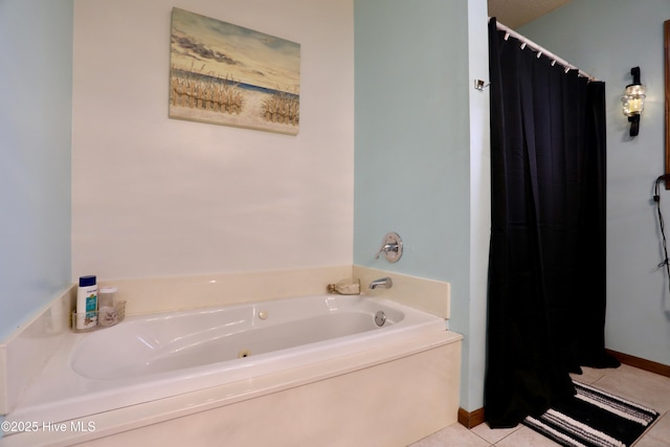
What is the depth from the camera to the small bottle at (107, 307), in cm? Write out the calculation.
Opposite edges: (107, 287), (108, 326)
Real size across the view ≈ 18.4 cm
Size in pixels = √((108 - 107)² + (326 - 287)²) = 39 px
Focal length ≈ 290 px
Distance from the camera = focal length × real size / size in pixels = 290 × 18.4 / 39 = 136.8 cm
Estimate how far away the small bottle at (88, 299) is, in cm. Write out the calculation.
Opposite edges: (87, 275), (86, 329)
Real size across the view ≈ 23.8 cm
Size in pixels = √((87 - 86)² + (329 - 275)²) = 54 px
Distance from the camera = focal length × real size / size in pixels = 290 × 23.8 / 54 = 127.8 cm
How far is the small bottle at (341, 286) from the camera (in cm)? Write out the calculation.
Opposite edges: (326, 287), (360, 287)
Real size across the view ≈ 22.8 cm
Size in pixels = 360 - 326 = 34 px
Distance from the camera = focal length × real size / size in pixels = 290 × 22.8 / 34 = 194.5 cm
